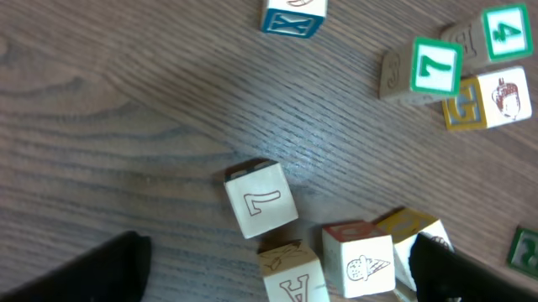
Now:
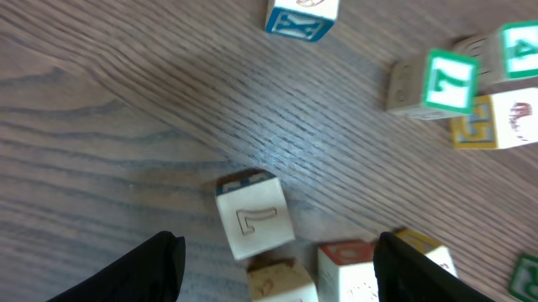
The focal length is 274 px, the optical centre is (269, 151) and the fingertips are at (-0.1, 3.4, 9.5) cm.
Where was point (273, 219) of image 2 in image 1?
[278, 200]
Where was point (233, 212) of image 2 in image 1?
[241, 197]
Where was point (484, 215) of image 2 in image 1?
[480, 192]
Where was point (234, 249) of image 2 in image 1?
[243, 230]
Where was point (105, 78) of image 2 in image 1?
[120, 83]
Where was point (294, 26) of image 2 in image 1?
[288, 24]
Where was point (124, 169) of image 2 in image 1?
[141, 164]
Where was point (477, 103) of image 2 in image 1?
[463, 86]
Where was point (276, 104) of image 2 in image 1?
[276, 97]
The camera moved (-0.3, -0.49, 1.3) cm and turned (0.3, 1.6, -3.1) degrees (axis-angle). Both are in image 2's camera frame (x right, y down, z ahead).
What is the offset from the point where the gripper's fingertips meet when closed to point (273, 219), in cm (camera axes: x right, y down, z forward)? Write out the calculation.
Same point in image 1: (278, 200)
Lens distortion: small
Corrected for the turn = (278, 200) rotated by (-0.3, -1.6, 3.1) degrees = (268, 202)
Disparity in y = 202 − 219 = -17 px
Pixels from centre = 202 − 151 = 51 px
Depth = (focal length × move down − pixels from centre × move ahead) ÷ disparity = (274 × (-0.49) − 51 × 1.3) ÷ (-17) = (-134.26 − 66.3) ÷ (-17) = -200.56 ÷ (-17) = 11.8 cm
Right of the camera = (x − centre x) × depth ÷ focal length = (273 − 269) × 11.8 ÷ 274 = 0.2 cm
Down from the camera = (y − centre y) × depth ÷ focal length = (219 − 151) × 11.8 ÷ 274 = 2.9 cm
Offset = (right, down, depth) − fingertips = (0.2, 2.9, 11.8) − (-0.1, 3.4, 9.5) = (0.3, -0.5, 2.3) cm
Would the fingertips close on that exact spot? no
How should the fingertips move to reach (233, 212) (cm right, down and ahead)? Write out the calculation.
Same point in image 1: (241, 197)
Lens distortion: small
Corrected for the turn = (241, 197) rotated by (-0.3, -1.6, 3.1) degrees = (231, 197)
Disparity in y = 197 − 212 = -15 px
Pixels from centre = 197 − 151 = 46 px
Depth = (focal length × move down − pixels from centre × move ahead) ÷ disparity = (274 × (-0.49) − 46 × 1.3) ÷ (-15) = (-134.26 − 59.8) ÷ (-15) = -194.06 ÷ (-15) = 12.9 cm
Right of the camera = (x − centre x) × depth ÷ focal length = (233 − 269) × 12.9 ÷ 274 = -1.7 cm
Down from the camera = (y − centre y) × depth ÷ focal length = (212 − 151) × 12.9 ÷ 274 = 2.9 cm
Offset = (right, down, depth) − fingertips = (-1.7, 2.9, 12.9) − (-0.1, 3.4, 9.5) = (-1.6, -0.5, 3.4) cm
Would the fingertips close on that exact spot? no
